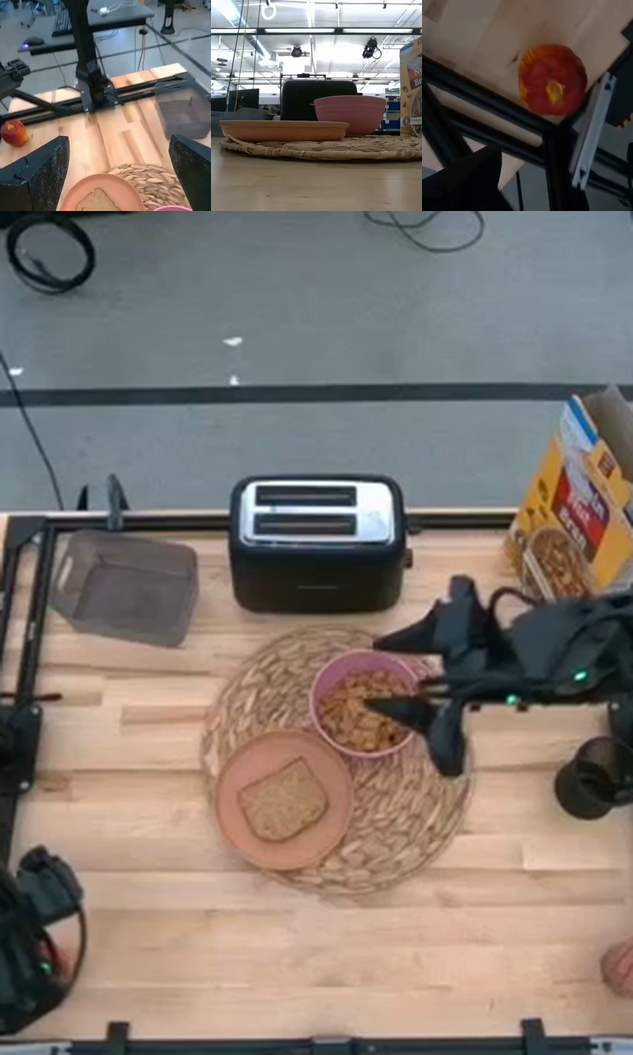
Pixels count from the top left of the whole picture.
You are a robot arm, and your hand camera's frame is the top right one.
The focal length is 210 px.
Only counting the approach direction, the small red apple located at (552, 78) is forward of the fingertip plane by 10 cm.
